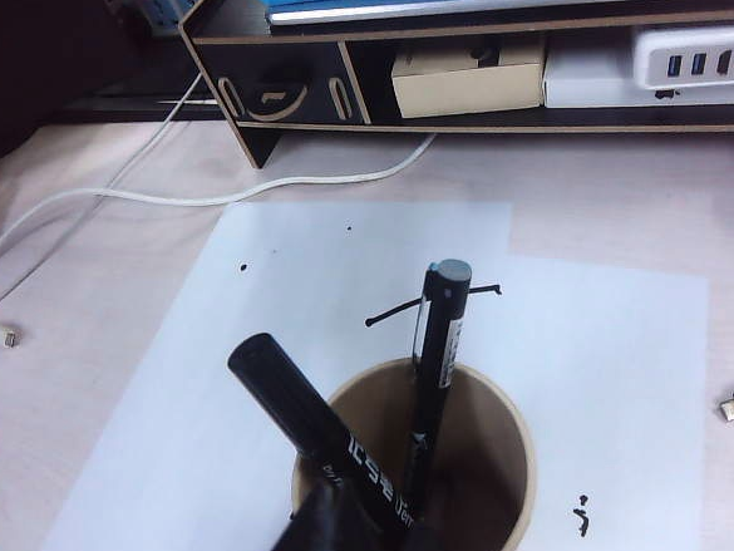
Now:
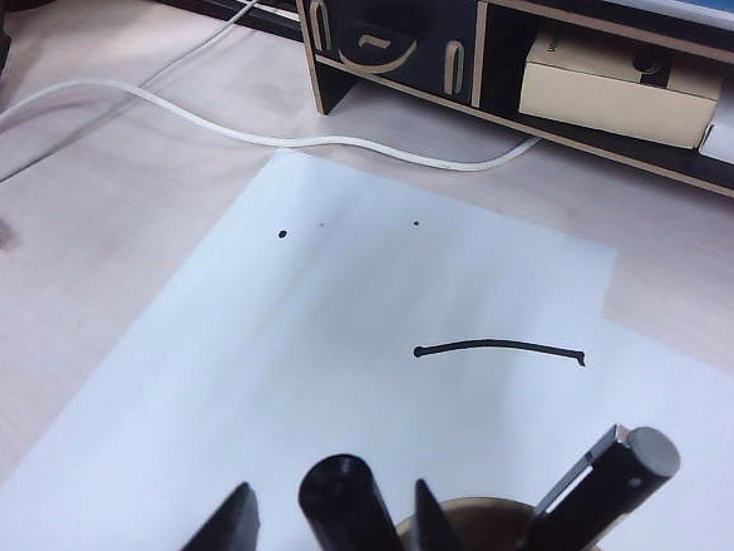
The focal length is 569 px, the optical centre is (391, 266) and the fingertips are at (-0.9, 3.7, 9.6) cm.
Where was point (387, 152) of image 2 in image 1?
[315, 181]
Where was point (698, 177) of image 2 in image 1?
[550, 125]
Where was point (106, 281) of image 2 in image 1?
[108, 344]
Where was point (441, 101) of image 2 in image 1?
[340, 127]
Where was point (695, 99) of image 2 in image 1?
[524, 67]
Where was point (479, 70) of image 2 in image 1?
[359, 94]
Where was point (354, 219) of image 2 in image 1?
[299, 239]
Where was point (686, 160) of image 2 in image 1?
[540, 115]
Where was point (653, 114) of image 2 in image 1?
[500, 88]
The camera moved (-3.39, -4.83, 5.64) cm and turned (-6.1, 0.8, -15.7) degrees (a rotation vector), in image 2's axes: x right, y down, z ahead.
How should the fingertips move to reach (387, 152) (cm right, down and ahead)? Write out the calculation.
Match in image 1: (315, 181)
Lens distortion: small
Without the rotation = (315, 181) rotated by (6.1, -0.8, 15.7) degrees = (340, 99)
Disparity in y = 99 − 152 = -53 px
Pixels from centre = 99 − 266 = -167 px
Depth = (focal length × move down − pixels from centre × move ahead) ÷ disparity = (569 × (-4.83) − (-167) × 5.64) ÷ (-53) = (-2748.27 − (-941.88)) ÷ (-53) = -1806.39 ÷ (-53) = 34.1 cm
Right of the camera = (x − centre x) × depth ÷ focal length = (387 − 391) × 34.1 ÷ 569 = -0.2 cm
Down from the camera = (y − centre y) × depth ÷ focal length = (152 − 266) × 34.1 ÷ 569 = -6.8 cm
Offset = (right, down, depth) − fingertips = (-0.2, -6.8, 34.1) − (-0.9, 3.7, 9.6) = (0.7, -10.5, 24.5) cm
Between the fingers? no
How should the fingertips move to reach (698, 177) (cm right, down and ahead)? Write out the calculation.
Match in image 1: (550, 125)
Lens distortion: small
Without the rotation = (550, 125) rotated by (6.1, -0.8, 15.7) degrees = (587, 109)
Disparity in x = 587 − 698 = -111 px
Pixels from centre = 587 − 391 = 196 px
Depth = (focal length × move right − pixels from centre × move ahead) ÷ disparity = (569 × (-3.39) − 196 × 5.64) ÷ (-111) = (-1928.91 − 1105.44) ÷ (-111) = -3034.35 ÷ (-111) = 27.3 cm
Right of the camera = (x − centre x) × depth ÷ focal length = (698 − 391) × 27.3 ÷ 569 = 14.7 cm
Down from the camera = (y − centre y) × depth ÷ focal length = (177 − 266) × 27.3 ÷ 569 = -4.3 cm
Offset = (right, down, depth) − fingertips = (14.7, -4.3, 27.3) − (-0.9, 3.7, 9.6) = (15.6, -8.0, 17.7) cm
Between the fingers? no
